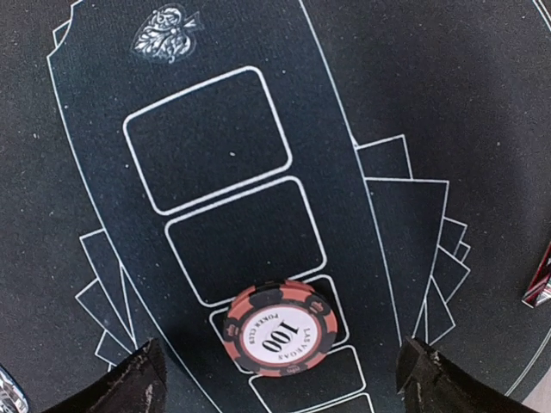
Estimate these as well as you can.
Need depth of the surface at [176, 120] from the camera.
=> The camera is 0.081m from the surface at [176, 120].
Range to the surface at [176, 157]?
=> Roughly 0.083m from the viewpoint.
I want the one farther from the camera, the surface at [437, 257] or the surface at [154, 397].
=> It's the surface at [437, 257].
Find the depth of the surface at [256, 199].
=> That's 0.089m.
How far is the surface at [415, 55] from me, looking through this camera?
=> Somewhere near 0.083m.
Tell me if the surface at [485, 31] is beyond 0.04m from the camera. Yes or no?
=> yes
